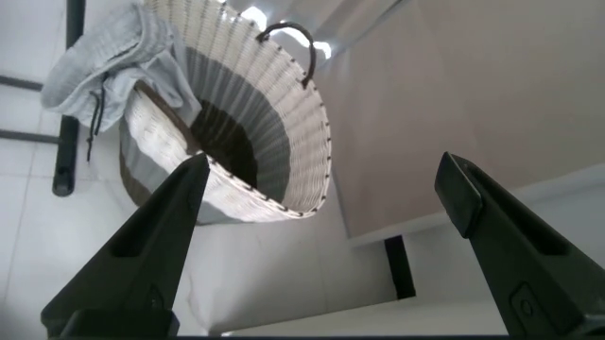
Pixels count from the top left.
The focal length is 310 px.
Guess how far pixel (x=448, y=22) is from the lens. Measure in mm.
=> About 1005 mm from the camera.
What's the range from the camera to pixel (x=265, y=323) (mm)?
=> That's 908 mm.
is the camera less than 750 mm away from pixel (x=429, y=77)
=> No.
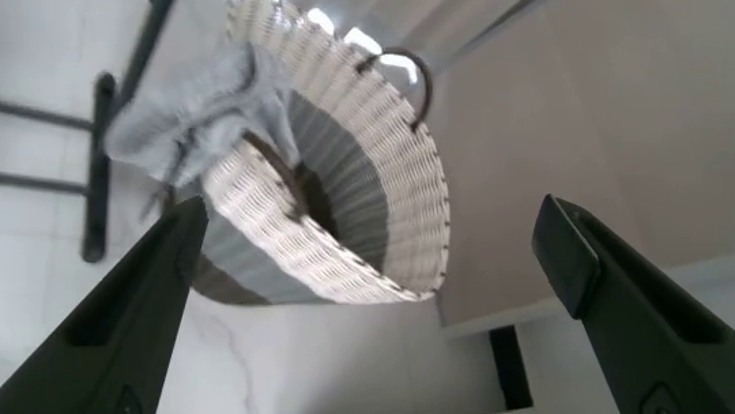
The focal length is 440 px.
Guess how far pixel (x=213, y=6) is from the lens. Measure in mm.
=> About 1169 mm from the camera.
What's the range from the camera to pixel (x=353, y=263) (mm)?
=> That's 596 mm.
is the camera less than 400 mm away from pixel (x=709, y=262)
=> No.
